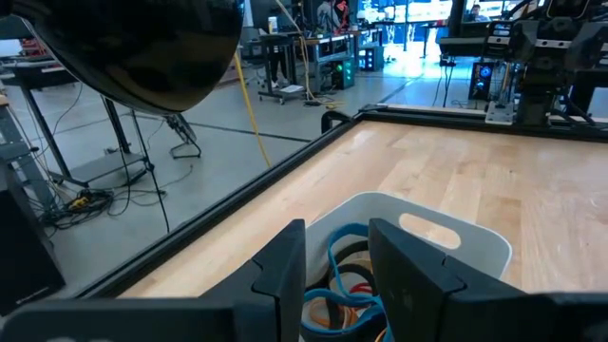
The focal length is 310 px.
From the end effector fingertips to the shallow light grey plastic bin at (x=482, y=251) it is 19.3 cm.
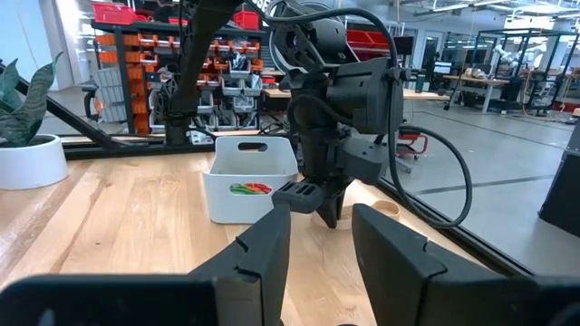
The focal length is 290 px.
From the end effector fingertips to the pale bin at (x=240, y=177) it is 29.3 cm.
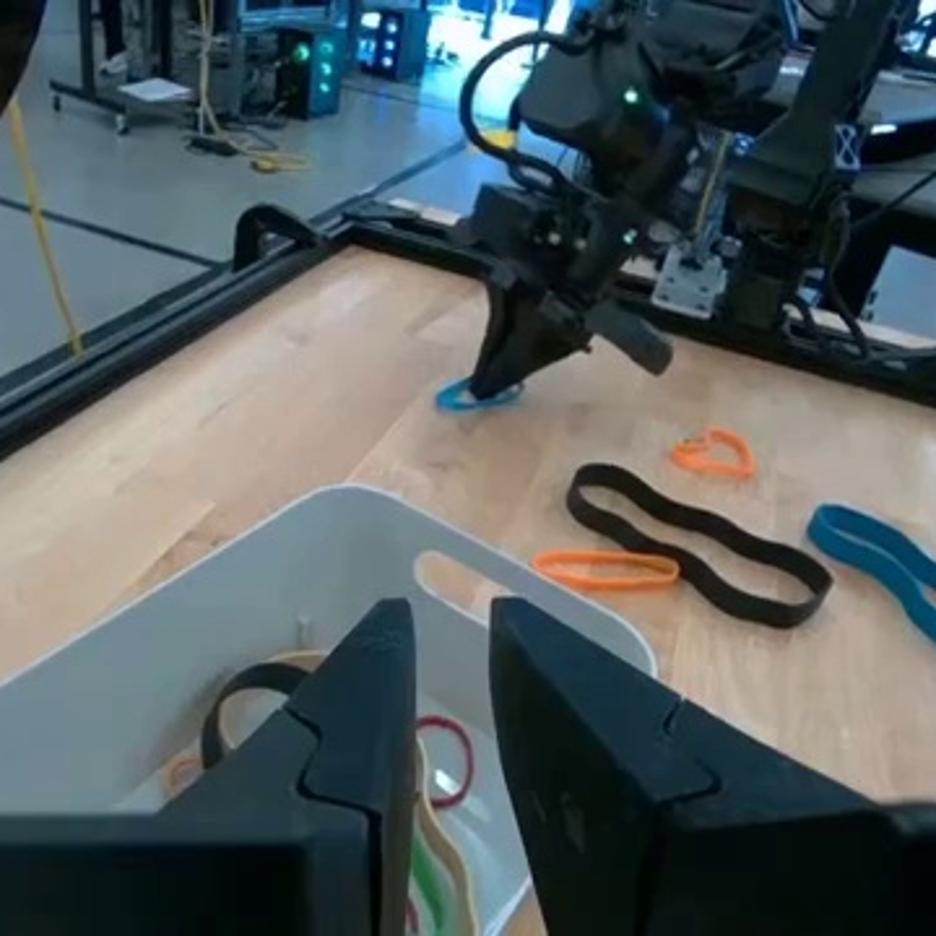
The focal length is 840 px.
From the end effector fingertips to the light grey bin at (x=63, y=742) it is 18.5 cm.
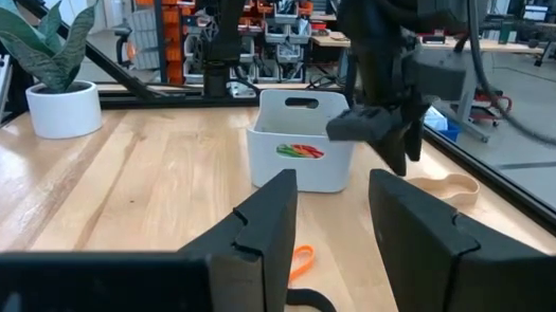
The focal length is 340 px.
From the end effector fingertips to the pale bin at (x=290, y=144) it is 29.4 cm.
